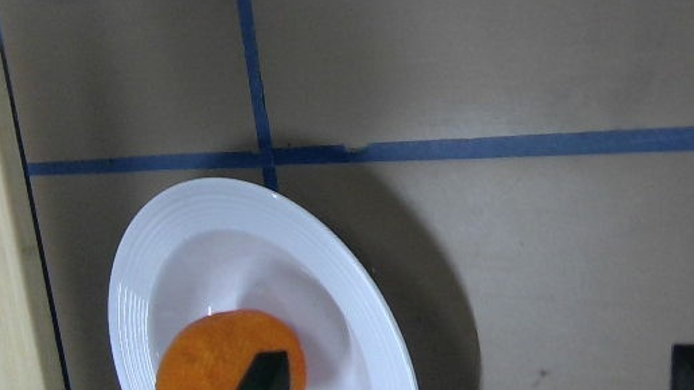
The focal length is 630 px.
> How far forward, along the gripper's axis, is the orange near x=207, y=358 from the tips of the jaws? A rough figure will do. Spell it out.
fifteen centimetres
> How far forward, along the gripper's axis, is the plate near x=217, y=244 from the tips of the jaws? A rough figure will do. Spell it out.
nineteen centimetres
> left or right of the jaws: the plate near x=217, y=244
left
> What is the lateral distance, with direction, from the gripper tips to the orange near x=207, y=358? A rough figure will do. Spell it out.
left by twelve centimetres
